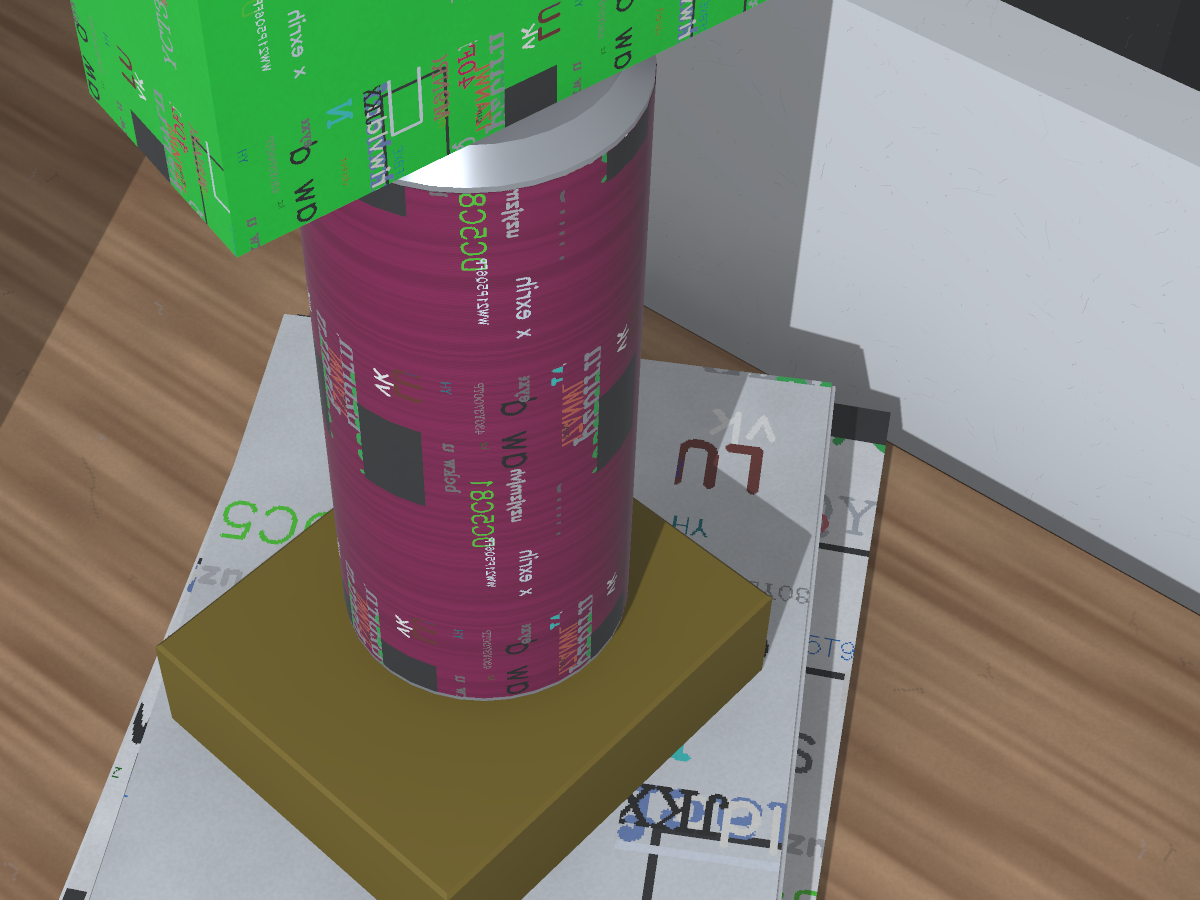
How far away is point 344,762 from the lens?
0.382 meters

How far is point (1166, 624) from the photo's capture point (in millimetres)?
478

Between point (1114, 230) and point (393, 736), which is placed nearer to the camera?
point (393, 736)

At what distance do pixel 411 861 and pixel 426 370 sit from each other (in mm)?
97

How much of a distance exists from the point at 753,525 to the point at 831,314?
0.084 meters

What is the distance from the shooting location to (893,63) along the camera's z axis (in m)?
0.451

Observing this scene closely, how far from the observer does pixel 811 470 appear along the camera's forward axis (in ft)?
1.510

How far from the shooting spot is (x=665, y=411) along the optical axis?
47.0cm

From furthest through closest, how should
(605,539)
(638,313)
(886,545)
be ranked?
(886,545), (605,539), (638,313)

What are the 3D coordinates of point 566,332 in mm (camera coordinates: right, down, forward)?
(-5, -17, 317)

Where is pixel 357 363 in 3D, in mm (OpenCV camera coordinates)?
(-37, -13, 325)

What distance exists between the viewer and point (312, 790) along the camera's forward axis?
0.382 m

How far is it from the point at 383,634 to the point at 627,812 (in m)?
0.062

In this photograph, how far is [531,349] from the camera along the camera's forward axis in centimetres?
31.6

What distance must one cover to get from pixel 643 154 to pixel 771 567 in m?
0.154

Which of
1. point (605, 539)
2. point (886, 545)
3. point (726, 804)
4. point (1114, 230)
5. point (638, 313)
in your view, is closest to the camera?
point (638, 313)

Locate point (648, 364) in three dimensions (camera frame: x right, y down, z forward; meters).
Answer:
(0.011, -0.019, 0.479)

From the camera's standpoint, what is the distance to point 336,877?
396mm

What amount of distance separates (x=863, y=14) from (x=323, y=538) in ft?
0.512

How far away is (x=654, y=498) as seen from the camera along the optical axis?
45.4cm

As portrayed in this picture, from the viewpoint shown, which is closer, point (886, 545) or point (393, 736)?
point (393, 736)

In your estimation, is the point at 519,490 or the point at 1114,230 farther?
the point at 1114,230

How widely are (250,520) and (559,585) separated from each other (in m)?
0.107
